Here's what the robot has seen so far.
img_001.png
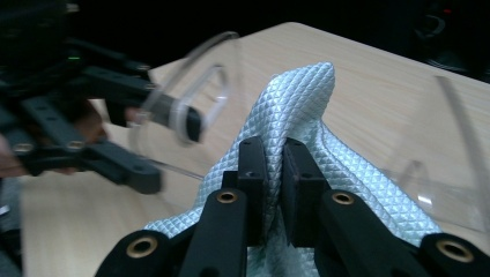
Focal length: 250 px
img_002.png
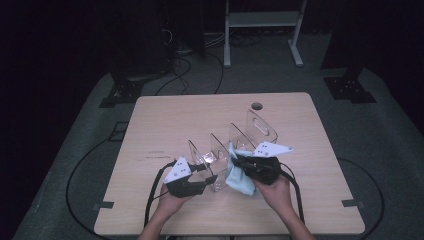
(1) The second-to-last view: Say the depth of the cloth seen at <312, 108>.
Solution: The cloth seen at <312, 108> sits about 0.108m away.
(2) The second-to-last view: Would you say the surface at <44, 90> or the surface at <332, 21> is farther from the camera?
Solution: The surface at <332, 21> is further.
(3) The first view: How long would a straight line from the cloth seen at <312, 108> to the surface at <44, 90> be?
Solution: Close to 0.159m.
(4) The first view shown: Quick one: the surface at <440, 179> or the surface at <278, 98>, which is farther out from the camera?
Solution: It's the surface at <440, 179>.
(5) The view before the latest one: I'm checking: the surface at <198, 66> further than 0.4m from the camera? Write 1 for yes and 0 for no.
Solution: 0
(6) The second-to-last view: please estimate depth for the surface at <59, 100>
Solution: Looks like 0.162m.
